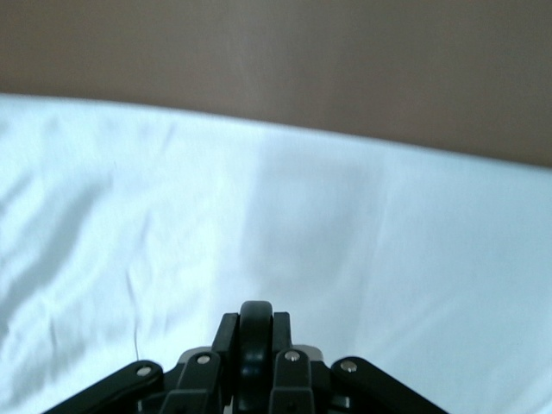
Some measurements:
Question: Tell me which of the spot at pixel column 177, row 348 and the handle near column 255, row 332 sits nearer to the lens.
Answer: The handle near column 255, row 332.

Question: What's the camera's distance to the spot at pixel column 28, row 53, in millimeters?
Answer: 259 millimeters.

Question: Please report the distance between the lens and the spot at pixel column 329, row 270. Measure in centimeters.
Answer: 29.2 centimeters.

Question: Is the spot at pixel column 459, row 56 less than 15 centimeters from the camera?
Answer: No.

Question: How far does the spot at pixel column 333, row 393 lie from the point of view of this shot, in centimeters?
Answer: 10.6 centimeters.

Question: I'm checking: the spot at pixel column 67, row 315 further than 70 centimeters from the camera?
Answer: No.

